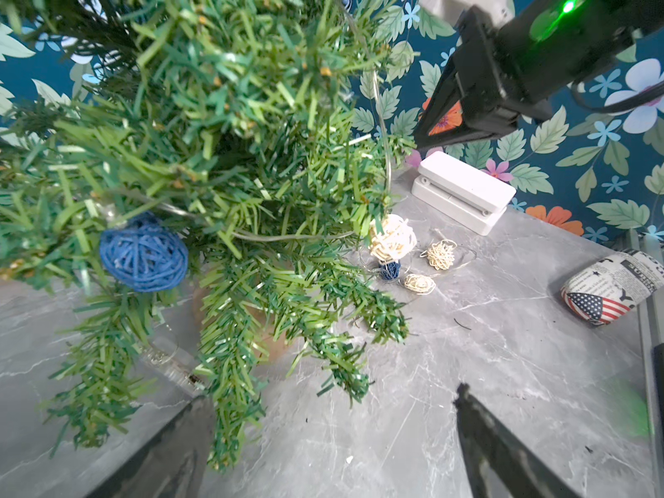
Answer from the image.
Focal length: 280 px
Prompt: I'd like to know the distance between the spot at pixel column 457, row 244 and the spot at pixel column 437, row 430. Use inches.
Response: 9.9 in

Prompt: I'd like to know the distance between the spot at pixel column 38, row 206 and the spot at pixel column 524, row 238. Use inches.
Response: 20.6 in

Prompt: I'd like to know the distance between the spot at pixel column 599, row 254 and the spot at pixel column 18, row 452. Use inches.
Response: 27.9 in

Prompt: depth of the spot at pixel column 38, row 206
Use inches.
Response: 3.9 in

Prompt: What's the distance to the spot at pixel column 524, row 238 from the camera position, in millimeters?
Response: 431 mm

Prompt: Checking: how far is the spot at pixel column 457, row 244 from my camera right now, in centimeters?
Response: 42.2 cm

